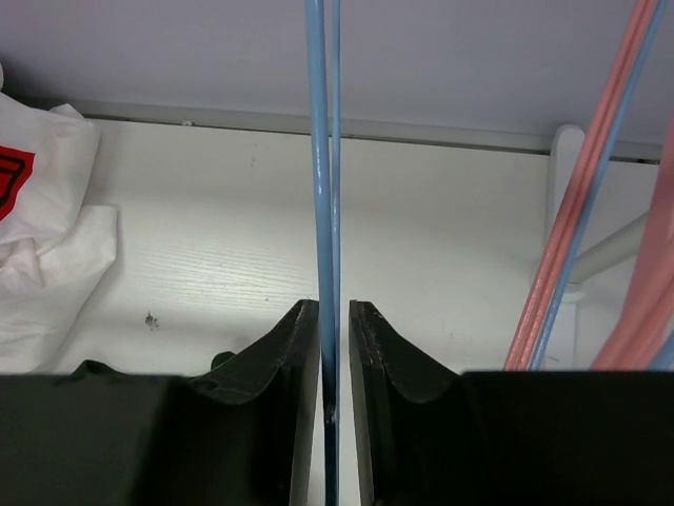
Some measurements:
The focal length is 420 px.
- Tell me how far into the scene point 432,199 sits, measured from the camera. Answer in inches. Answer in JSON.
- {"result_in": 19.9}
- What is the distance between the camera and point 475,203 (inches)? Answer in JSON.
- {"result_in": 19.7}
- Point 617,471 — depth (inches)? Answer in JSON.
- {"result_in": 1.1}
